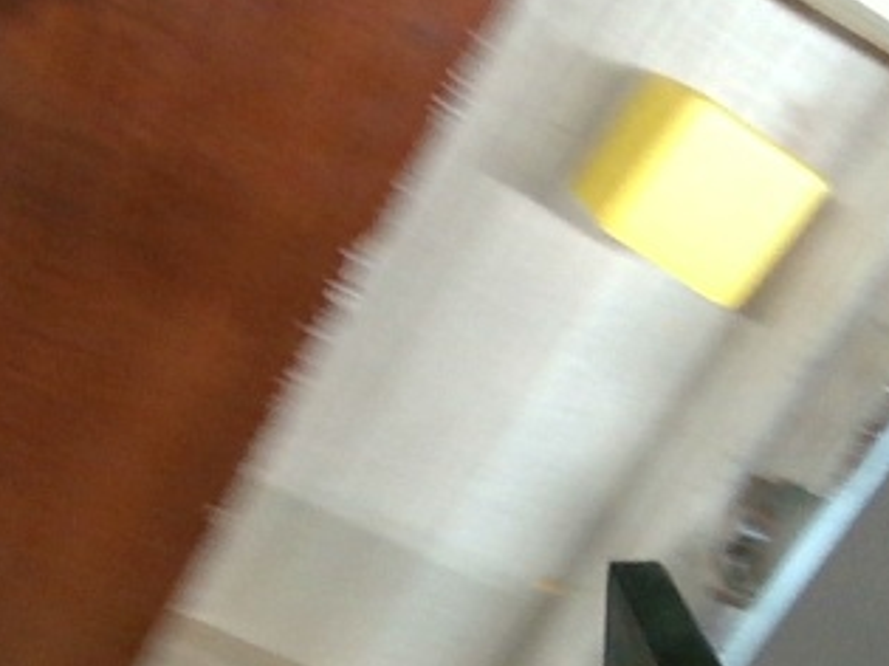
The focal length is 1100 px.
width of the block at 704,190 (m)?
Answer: 0.049
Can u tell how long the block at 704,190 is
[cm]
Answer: 7.3
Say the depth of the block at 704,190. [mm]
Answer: 321
